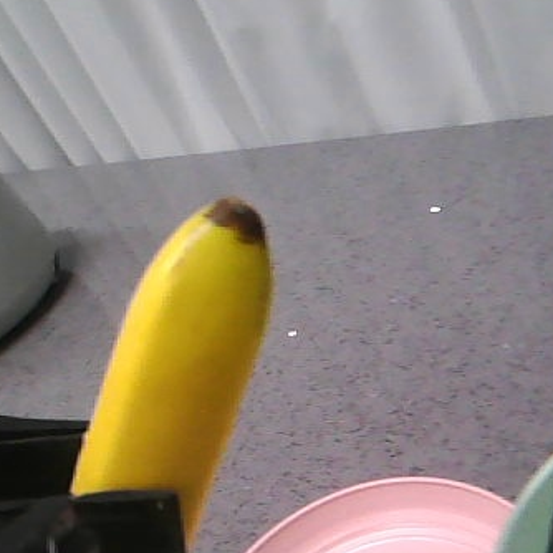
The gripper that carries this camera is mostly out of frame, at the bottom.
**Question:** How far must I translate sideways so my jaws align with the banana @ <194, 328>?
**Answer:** left by 3.1 centimeters

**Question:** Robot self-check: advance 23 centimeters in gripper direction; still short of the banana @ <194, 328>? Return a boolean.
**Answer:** false

